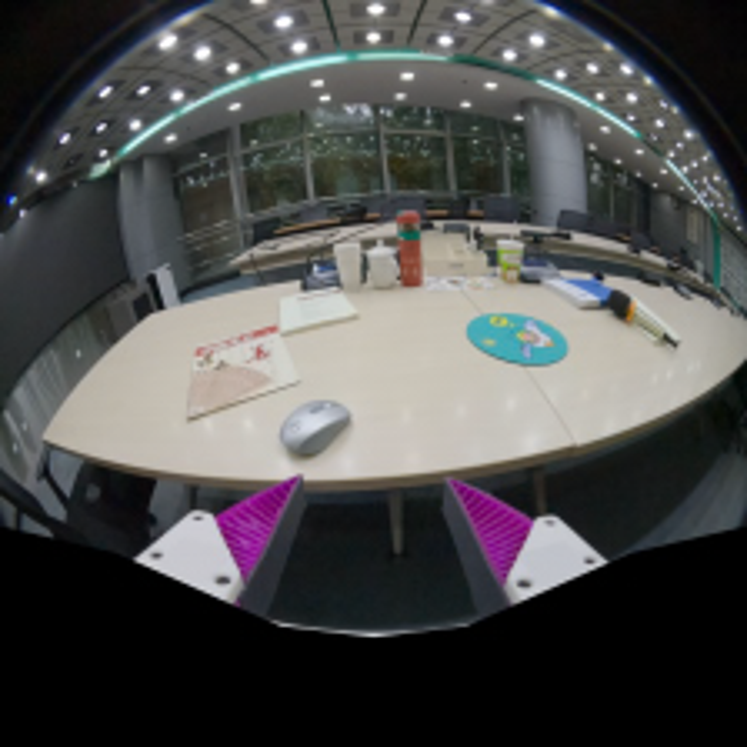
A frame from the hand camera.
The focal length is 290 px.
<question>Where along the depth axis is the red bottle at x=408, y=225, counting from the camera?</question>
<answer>Maybe 0.736 m.</answer>
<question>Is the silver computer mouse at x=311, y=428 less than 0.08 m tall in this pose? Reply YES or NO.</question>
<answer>YES</answer>
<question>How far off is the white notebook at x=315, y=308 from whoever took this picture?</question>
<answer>Maybe 0.729 m.</answer>
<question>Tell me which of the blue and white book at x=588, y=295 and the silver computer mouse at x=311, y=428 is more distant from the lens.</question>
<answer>Looks like the blue and white book.</answer>
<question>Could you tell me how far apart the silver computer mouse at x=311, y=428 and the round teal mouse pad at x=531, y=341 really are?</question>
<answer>0.444 m</answer>
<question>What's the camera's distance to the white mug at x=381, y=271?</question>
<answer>Roughly 0.804 m from the viewpoint.</answer>
